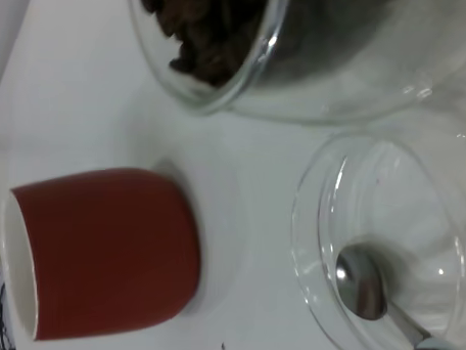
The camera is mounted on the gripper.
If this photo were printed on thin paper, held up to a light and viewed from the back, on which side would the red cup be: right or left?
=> right
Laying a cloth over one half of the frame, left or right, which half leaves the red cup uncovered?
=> right
